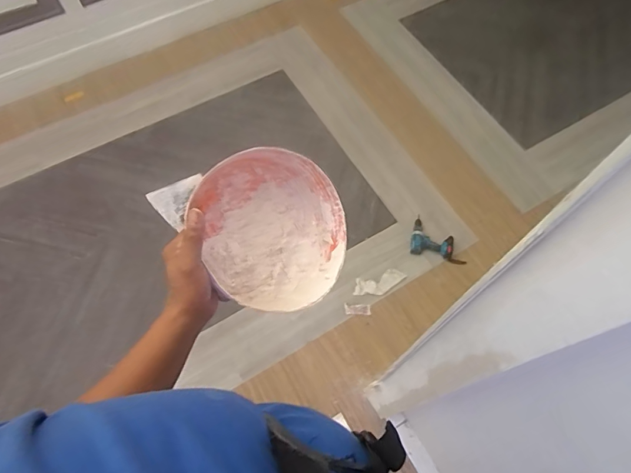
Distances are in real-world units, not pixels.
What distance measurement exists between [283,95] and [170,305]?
2.22m

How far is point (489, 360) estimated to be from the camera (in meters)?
0.71

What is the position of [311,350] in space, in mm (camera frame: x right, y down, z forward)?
(-17, 520, 1939)

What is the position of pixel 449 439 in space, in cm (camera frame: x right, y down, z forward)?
(54.6, 82.4, 173.5)

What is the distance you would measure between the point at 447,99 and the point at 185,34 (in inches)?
64.80

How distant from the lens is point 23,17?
6.984 ft

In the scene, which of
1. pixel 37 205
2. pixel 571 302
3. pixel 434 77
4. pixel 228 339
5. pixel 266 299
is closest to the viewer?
pixel 571 302

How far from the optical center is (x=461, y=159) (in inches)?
93.30

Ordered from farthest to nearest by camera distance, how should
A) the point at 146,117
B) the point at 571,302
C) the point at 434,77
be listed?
the point at 434,77 → the point at 146,117 → the point at 571,302

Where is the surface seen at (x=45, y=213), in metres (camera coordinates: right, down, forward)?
(-1.359, -0.117, 2.151)

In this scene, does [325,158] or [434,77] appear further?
[434,77]

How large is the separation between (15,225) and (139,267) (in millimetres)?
644

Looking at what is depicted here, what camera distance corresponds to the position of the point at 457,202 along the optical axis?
7.305ft

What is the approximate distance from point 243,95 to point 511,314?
2265mm

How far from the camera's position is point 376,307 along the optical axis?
201.4 centimetres

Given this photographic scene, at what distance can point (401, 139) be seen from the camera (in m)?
2.38

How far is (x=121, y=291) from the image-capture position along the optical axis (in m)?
2.12

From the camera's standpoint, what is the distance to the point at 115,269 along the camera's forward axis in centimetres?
212.1

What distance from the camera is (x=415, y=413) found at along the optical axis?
183.0cm

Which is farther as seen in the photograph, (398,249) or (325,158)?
(325,158)

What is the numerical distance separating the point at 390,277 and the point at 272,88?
1.32m

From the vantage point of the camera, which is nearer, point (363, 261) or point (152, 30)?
point (363, 261)

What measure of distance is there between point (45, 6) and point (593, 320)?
2756 mm
